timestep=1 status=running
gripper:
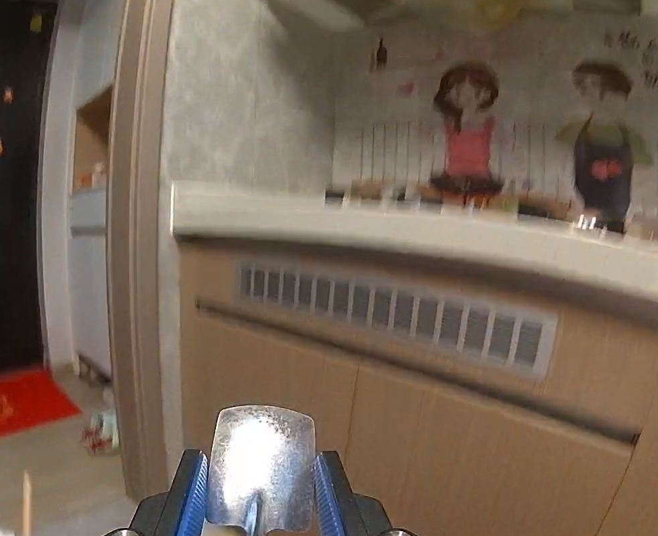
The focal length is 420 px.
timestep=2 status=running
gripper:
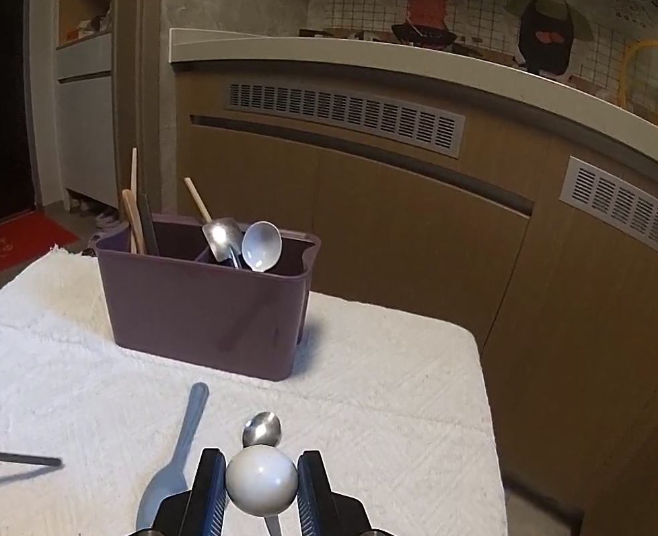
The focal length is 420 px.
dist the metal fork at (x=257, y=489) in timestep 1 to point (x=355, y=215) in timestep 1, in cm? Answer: 52.9
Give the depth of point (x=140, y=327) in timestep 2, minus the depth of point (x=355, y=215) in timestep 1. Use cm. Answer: -26.8
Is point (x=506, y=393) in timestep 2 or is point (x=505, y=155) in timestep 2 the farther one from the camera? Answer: point (x=506, y=393) in timestep 2
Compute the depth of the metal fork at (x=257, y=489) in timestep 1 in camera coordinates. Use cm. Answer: 10.4
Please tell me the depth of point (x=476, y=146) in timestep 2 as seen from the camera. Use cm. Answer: 68.6
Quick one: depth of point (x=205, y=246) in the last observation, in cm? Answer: 38.0
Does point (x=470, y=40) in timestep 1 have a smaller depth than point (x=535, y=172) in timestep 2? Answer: nope
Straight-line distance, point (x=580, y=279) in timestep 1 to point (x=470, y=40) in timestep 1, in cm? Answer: 92.8
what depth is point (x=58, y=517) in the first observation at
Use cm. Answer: 82.7
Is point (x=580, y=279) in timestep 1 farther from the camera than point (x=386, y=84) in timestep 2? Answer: nope
